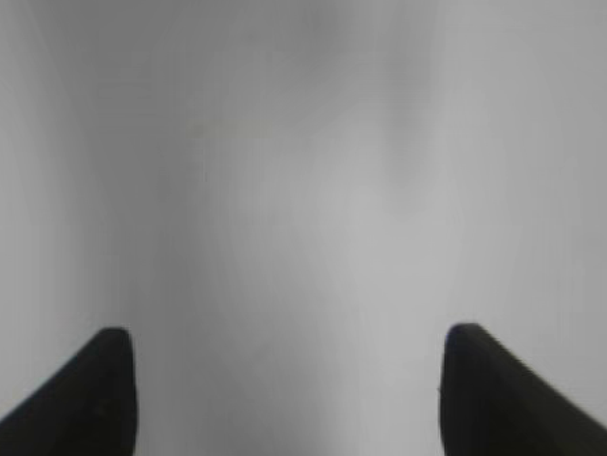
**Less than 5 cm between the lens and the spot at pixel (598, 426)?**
No.

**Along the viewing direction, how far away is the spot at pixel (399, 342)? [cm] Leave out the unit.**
26.9

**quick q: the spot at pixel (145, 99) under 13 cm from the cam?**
No.

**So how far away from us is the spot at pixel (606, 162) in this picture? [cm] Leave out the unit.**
24.3

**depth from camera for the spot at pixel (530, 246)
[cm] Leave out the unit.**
25.5

